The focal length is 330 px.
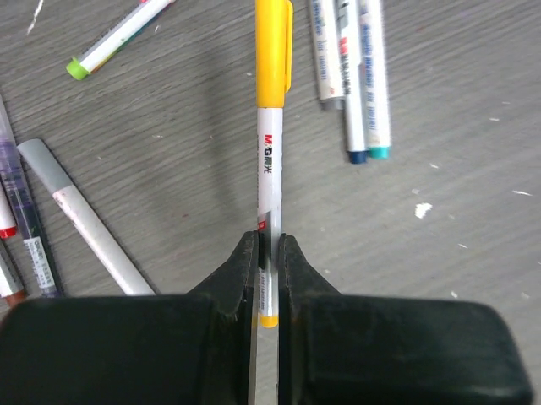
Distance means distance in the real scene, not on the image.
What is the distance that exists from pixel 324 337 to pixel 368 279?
7.42 inches

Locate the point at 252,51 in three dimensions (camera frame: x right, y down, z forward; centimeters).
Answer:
(-1.0, -8.4, 18.1)

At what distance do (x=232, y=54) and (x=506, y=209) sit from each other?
19.2cm

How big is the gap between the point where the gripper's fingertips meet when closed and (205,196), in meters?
0.060

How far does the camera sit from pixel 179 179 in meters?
0.191

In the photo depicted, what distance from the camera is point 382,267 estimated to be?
0.683 ft

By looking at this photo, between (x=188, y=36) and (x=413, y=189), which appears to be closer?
(x=188, y=36)

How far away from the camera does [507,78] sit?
192mm

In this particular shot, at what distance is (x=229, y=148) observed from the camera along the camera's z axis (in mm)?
189

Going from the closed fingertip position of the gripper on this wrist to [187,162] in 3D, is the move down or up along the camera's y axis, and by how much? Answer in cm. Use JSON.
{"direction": "up", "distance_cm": 4.1}

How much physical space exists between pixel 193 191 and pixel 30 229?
3.66 inches

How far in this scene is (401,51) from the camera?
0.609 feet

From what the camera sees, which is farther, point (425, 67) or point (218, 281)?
point (425, 67)

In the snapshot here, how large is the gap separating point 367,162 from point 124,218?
14.6 cm

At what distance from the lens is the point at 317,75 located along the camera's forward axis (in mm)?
185

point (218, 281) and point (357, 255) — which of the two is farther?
point (357, 255)

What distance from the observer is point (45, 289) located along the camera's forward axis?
0.188m

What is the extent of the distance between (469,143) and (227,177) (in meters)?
0.146

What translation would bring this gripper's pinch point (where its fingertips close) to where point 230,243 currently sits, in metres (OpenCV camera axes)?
(-0.022, 0.007, 0.050)

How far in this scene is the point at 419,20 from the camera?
18.3 centimetres

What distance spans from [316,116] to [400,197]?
0.232 feet

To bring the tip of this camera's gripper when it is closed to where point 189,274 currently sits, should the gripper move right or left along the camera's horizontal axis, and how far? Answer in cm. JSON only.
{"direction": "left", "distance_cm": 4.7}

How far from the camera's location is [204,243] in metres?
0.198

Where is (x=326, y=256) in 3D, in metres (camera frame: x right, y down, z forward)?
(0.035, 0.033, 0.205)

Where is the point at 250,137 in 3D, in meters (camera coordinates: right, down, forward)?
(-0.011, -0.038, 0.189)
